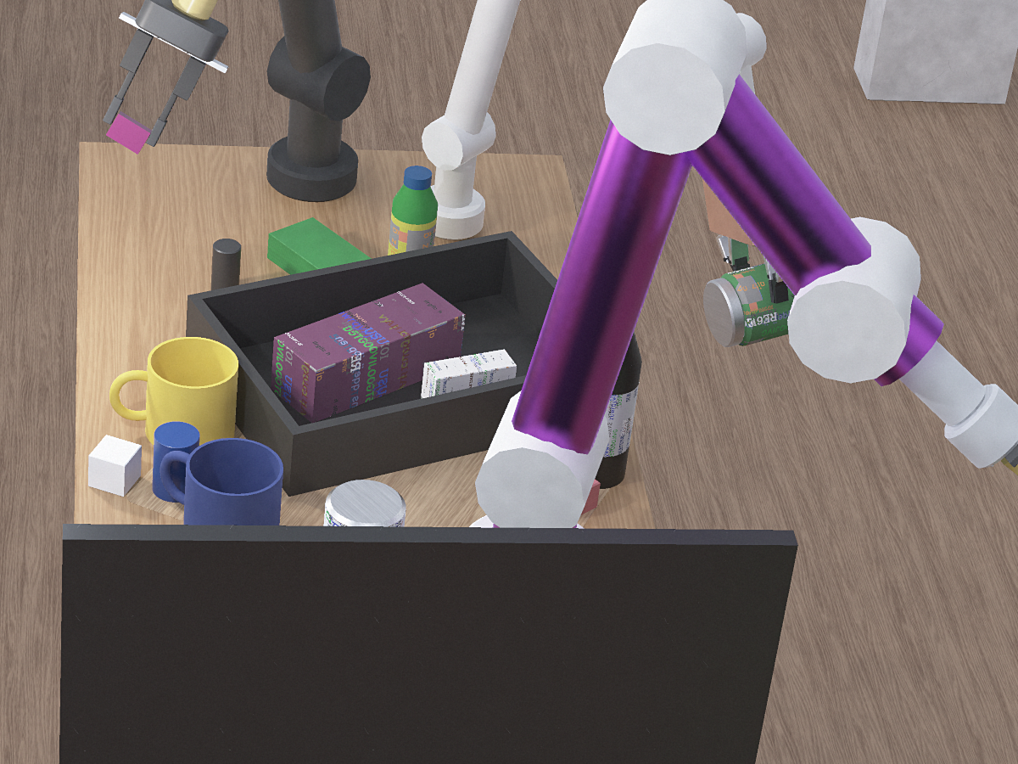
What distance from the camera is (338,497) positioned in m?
2.675

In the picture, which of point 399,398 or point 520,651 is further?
point 399,398

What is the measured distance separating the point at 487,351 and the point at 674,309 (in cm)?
189.3

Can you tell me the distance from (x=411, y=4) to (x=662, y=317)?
45.48 inches

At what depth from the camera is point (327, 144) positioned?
10.792 feet

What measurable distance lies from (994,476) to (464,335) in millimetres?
1753

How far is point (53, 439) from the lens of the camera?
4476mm

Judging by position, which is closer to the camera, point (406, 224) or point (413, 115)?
point (406, 224)

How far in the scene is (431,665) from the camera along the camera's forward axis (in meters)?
2.382

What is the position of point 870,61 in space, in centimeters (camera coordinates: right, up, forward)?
(69.8, 61.8, 561.0)

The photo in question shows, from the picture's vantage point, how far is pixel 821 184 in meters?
2.496

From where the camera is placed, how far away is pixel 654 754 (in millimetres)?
2467

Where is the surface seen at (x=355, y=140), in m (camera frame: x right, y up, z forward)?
(-0.281, 0.441, 5.316)

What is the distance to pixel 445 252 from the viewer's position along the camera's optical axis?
10.205 ft

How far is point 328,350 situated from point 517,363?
0.233 metres

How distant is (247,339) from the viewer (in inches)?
119.87

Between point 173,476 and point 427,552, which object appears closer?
point 427,552
